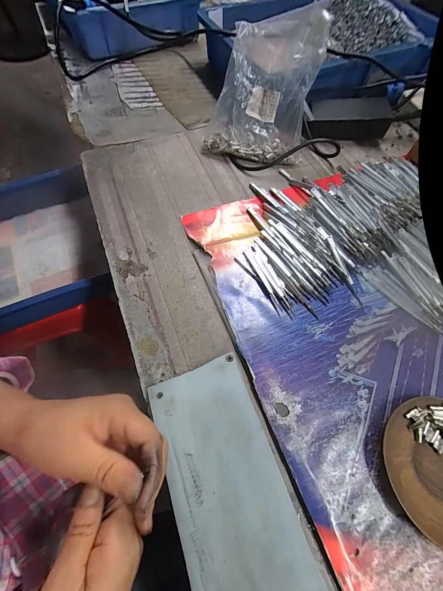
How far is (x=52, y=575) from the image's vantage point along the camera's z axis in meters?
0.160

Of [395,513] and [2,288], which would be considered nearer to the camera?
[395,513]

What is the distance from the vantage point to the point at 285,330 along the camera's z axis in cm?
29.1

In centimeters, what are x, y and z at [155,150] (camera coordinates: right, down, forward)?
(-10.8, -23.6, 41.6)

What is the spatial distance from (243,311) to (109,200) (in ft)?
0.822

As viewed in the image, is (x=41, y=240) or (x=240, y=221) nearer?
(x=240, y=221)

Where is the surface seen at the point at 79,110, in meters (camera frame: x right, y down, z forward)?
(-0.254, -0.330, 0.455)

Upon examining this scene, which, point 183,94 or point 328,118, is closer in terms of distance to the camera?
point 328,118

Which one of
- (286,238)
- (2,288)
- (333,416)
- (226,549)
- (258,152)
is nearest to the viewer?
(226,549)

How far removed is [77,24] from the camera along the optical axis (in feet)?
1.588

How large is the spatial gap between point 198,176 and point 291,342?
28.6 cm

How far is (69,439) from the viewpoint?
18.4 centimetres

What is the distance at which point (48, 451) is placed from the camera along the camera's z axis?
0.180m

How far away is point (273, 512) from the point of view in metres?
0.211

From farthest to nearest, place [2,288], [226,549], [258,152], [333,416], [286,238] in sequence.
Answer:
[2,288] > [258,152] > [286,238] > [333,416] > [226,549]

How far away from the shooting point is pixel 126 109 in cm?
46.5

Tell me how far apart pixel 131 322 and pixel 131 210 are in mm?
168

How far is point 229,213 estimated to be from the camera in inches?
14.42

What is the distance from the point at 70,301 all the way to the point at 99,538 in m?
0.367

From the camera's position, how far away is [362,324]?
298 millimetres

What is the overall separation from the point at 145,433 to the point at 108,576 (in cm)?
8.2

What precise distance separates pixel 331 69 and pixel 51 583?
2.184 feet

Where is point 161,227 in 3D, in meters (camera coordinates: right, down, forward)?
(-0.083, -0.094, 0.351)
